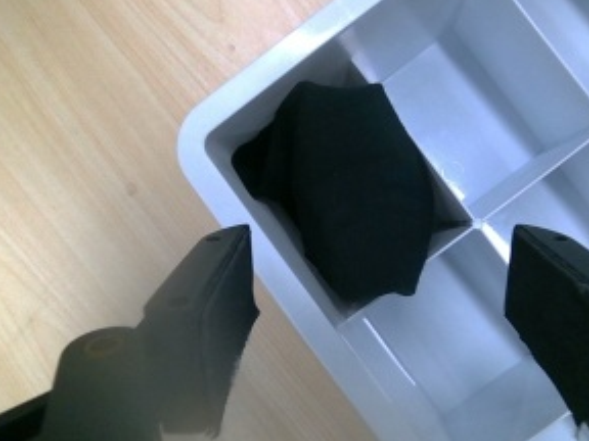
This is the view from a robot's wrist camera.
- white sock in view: No.
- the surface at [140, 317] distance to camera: 22.6 cm.
